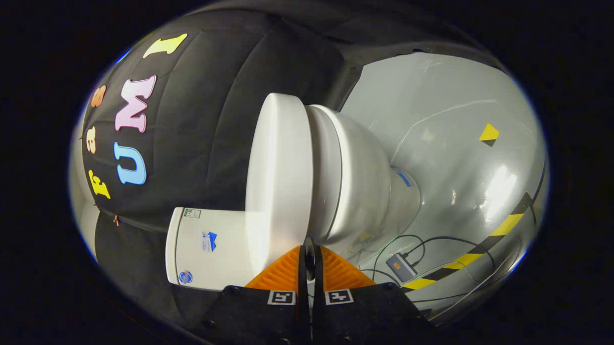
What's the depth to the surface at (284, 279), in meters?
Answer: 0.082 meters or so.
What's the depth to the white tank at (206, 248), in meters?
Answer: 0.358 meters or so.
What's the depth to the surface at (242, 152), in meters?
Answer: 0.818 meters or so.
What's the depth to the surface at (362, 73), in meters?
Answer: 0.662 meters or so.
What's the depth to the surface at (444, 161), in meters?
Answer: 0.310 meters or so.
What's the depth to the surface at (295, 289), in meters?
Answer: 0.070 meters or so.
